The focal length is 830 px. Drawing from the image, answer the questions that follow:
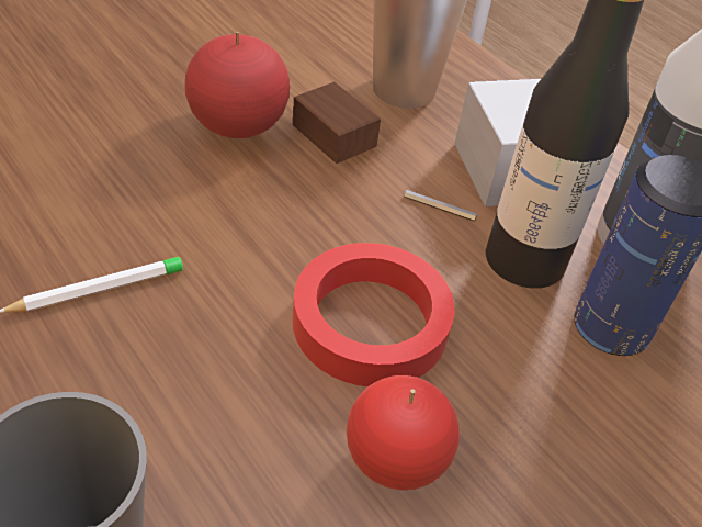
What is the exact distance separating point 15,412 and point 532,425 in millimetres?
301

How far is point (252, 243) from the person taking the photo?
1.968 ft

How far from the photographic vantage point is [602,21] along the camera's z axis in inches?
18.26

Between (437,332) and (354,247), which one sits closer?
(437,332)

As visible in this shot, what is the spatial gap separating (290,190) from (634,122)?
1380mm

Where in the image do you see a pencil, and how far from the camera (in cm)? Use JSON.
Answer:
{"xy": [94, 286], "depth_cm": 54.6}

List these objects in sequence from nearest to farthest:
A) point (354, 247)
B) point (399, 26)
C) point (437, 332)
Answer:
point (437, 332) → point (354, 247) → point (399, 26)

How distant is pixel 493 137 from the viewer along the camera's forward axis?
623 mm

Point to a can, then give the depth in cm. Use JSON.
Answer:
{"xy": [649, 253], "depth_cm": 48.9}

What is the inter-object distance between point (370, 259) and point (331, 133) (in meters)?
0.137

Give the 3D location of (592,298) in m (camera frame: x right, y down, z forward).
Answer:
(0.157, 0.022, 0.541)

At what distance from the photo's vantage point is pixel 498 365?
1.783 feet

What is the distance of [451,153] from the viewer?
696 millimetres

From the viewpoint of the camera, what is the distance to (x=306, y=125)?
2.237ft

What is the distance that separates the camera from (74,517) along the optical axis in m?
0.427

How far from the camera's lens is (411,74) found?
0.705 meters

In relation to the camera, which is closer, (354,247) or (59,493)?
(59,493)

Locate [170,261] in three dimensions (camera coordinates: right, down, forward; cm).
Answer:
(-12.3, -0.1, 56.5)

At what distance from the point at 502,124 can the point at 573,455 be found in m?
0.252

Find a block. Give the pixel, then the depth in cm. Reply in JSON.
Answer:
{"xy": [336, 122], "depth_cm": 65.9}
